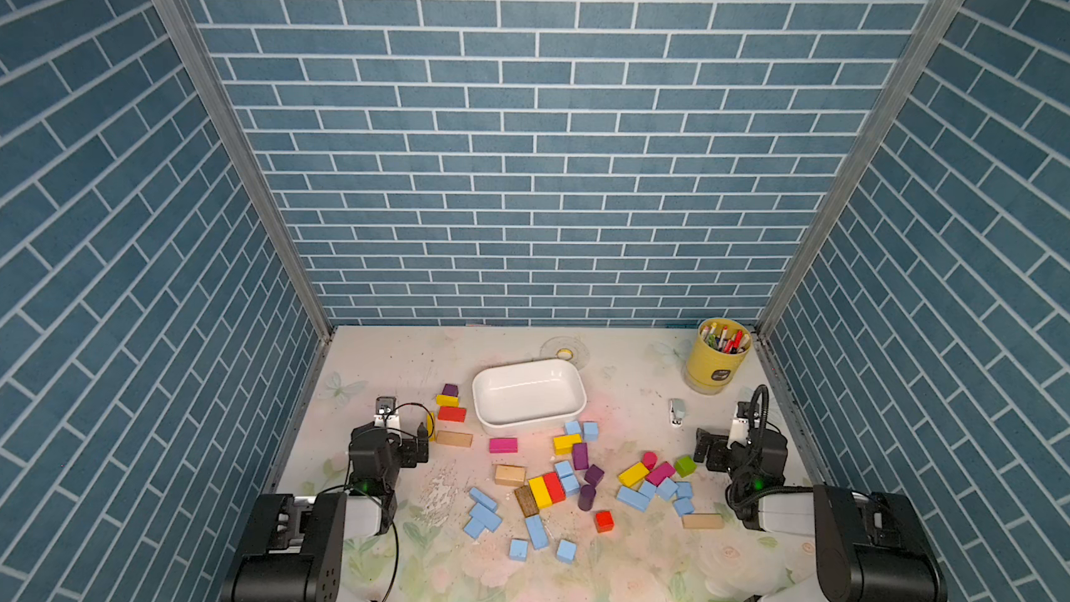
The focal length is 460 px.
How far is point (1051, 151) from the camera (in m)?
0.586
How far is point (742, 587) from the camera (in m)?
0.832
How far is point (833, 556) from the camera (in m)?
0.482
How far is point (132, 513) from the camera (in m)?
0.653
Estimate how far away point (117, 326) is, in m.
0.635
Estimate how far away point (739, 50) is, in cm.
77.6
